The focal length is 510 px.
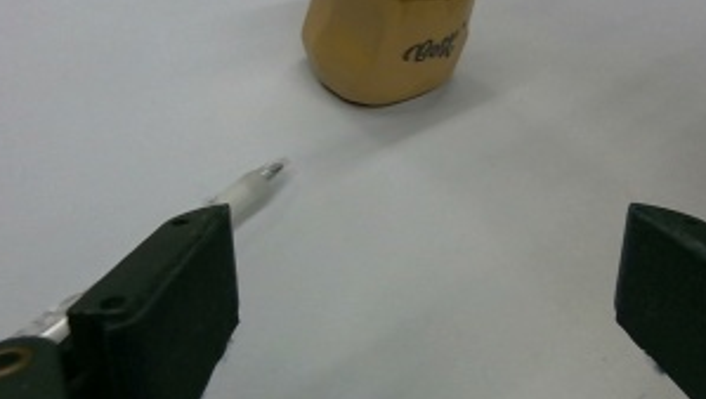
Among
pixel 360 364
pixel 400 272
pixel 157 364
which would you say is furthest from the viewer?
pixel 400 272

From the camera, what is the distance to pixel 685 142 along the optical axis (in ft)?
0.88

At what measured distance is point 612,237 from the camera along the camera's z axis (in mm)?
216

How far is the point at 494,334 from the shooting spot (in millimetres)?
180

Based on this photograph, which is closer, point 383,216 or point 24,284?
point 24,284

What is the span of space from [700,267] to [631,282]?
17 mm

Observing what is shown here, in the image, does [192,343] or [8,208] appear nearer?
[192,343]

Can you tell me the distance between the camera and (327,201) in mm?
214

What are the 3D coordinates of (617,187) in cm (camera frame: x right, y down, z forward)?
(12.7, -0.6, 23.8)

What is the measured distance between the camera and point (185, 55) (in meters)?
0.27

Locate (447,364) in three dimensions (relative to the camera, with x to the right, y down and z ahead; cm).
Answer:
(3.2, 5.6, 17.1)

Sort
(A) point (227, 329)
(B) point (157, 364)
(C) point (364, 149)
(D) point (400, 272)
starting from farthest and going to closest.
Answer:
(C) point (364, 149)
(D) point (400, 272)
(A) point (227, 329)
(B) point (157, 364)

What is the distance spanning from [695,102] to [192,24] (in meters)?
0.30

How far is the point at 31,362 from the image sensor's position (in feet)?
0.21

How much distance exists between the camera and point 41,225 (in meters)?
0.19

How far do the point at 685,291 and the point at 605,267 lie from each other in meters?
0.14

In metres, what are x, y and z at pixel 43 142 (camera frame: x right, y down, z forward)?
(-0.128, -0.024, 0.220)

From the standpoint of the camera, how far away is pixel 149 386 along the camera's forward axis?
0.07 meters

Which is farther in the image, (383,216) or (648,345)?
(383,216)

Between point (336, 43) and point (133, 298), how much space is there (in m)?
0.19

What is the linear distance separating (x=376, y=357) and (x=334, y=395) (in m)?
0.02

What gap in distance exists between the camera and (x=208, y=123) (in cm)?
23.8

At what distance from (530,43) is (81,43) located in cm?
25.8
